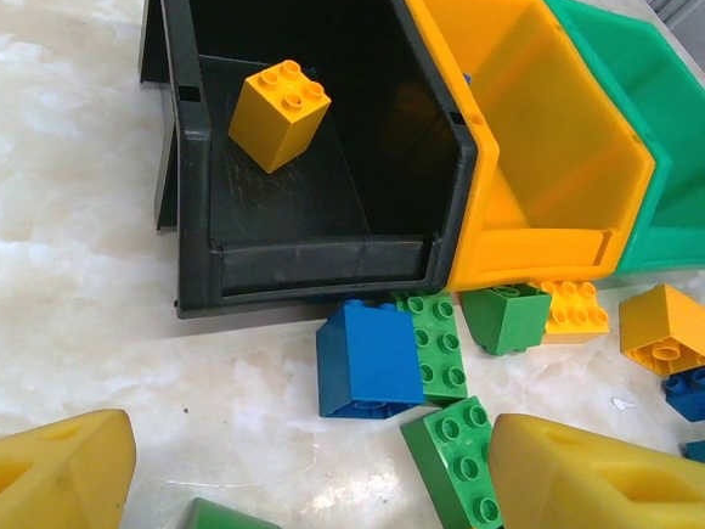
(1) Sideways adjustment for the yellow brick (mm)?
Solution: To be in line with the yellow brick, the fingertips should slide 16mm to the left.
(2) would 80mm of forward travel leave the gripper short of the yellow brick
Solution: Yep
